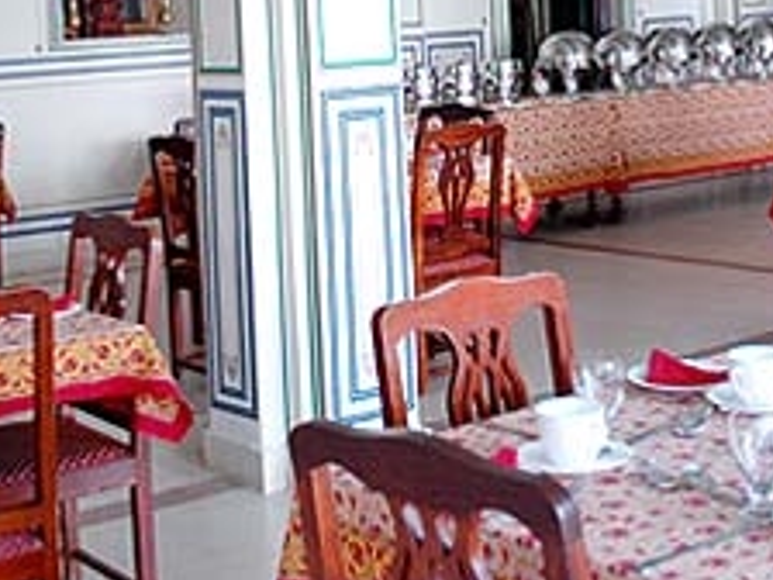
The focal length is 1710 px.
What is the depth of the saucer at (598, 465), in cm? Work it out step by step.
Edges: (514, 458), (631, 461)
Real size ≈ 16.8 cm
Size in pixels = √((631 − 514)² + (461 − 458)²) = 117 px
Depth = focal length × real size / size in pixels = 1710 × 16.8 / 117 = 245.5 cm
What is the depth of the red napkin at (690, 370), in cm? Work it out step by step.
Edges: (644, 366), (727, 371)
Real size ≈ 14.1 cm
Size in pixels = √((727 − 644)² + (371 − 366)²) = 83 px
Depth = focal length × real size / size in pixels = 1710 × 14.1 / 83 = 290.5 cm
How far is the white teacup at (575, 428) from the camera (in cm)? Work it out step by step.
Edges: (571, 394), (571, 471)
Real size ≈ 10.9 cm
Size in pixels = 471 − 394 = 77 px
Depth = focal length × real size / size in pixels = 1710 × 10.9 / 77 = 242.1 cm
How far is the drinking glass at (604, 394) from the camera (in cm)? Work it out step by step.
Edges: (608, 358), (608, 430)
Real size ≈ 11.1 cm
Size in pixels = 430 − 358 = 72 px
Depth = focal length × real size / size in pixels = 1710 × 11.1 / 72 = 263.6 cm
